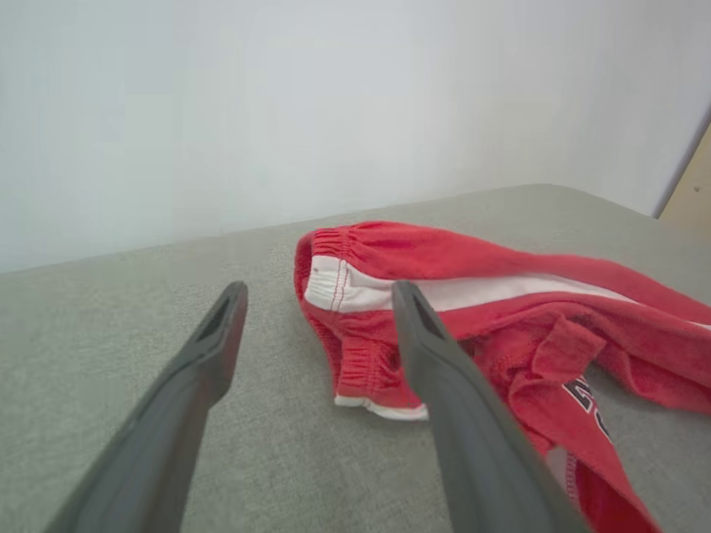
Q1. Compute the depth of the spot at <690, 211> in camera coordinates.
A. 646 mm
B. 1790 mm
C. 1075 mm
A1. C

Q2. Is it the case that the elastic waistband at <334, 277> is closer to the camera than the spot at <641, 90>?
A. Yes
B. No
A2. A

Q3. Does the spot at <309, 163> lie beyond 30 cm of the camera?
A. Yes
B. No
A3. A

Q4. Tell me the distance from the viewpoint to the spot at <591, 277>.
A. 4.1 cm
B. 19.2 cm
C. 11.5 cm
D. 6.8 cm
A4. B

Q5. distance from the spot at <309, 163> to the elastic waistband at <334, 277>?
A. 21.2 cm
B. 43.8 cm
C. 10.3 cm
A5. B

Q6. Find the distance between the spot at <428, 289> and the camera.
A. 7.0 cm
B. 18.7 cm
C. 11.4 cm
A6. B

